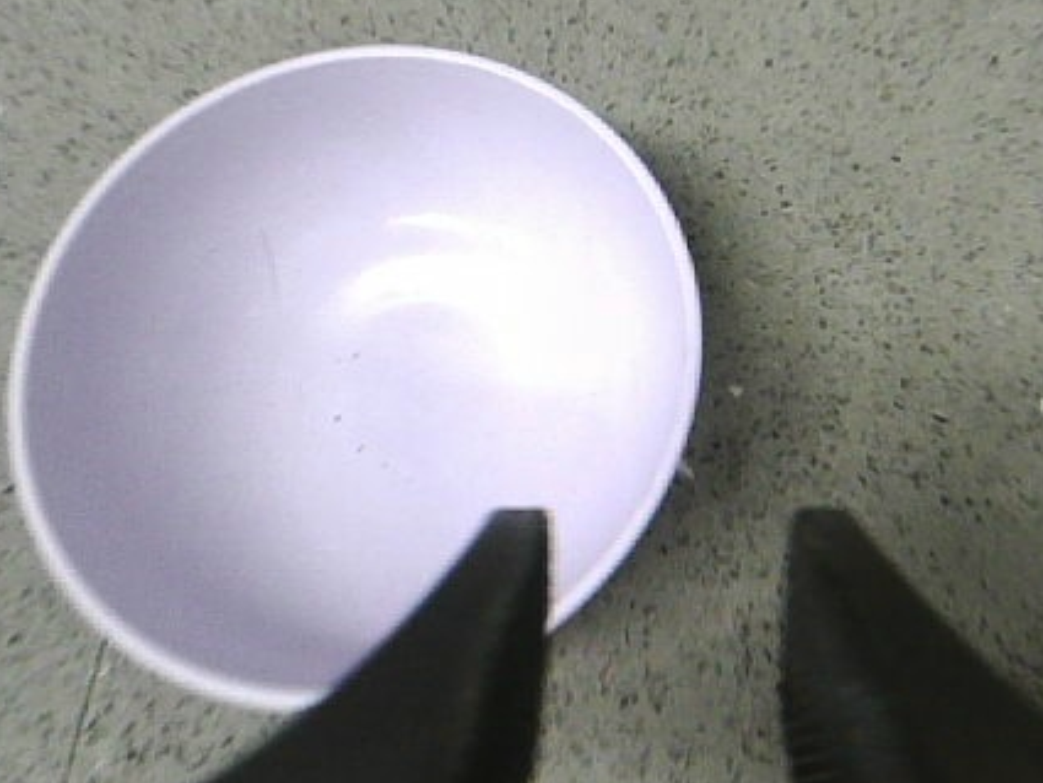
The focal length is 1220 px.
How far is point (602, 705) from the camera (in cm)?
26.8
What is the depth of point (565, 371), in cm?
28.1
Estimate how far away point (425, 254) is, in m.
0.29
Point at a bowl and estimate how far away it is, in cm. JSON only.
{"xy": [371, 303], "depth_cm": 29.0}
